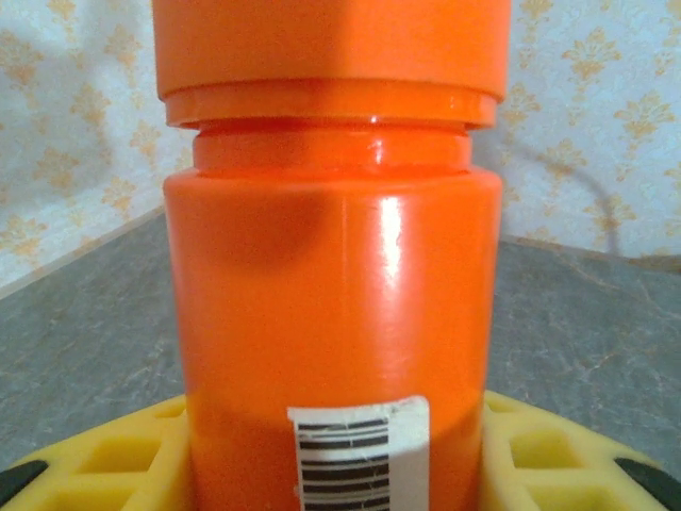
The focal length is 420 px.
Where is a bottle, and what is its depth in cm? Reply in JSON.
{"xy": [332, 289], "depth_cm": 4.9}
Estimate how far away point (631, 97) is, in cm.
47.7
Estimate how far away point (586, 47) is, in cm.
47.3
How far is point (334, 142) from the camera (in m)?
0.050
